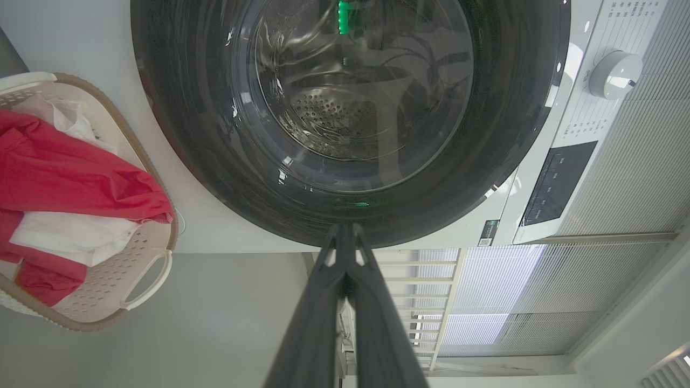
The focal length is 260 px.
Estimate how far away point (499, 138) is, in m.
0.32
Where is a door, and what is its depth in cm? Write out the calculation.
Pixel: (178, 135)
Edge pixels: (159, 123), (539, 123)
Size in pixels = 539 - 159 = 380 px
Real size ≈ 48.3 cm
Depth = focal length * real size / size in pixels = 260 * 48.3 / 380 = 33.0 cm
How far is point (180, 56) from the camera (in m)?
0.31
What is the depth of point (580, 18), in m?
0.28
